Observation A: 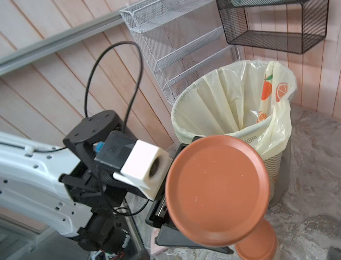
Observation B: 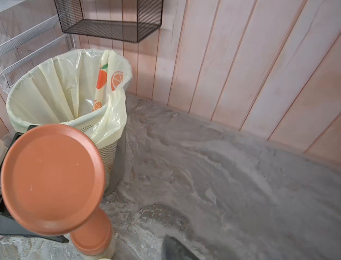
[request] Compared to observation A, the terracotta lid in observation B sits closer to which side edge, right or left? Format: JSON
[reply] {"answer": "left"}
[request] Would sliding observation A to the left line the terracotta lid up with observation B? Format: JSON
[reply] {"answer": "yes"}
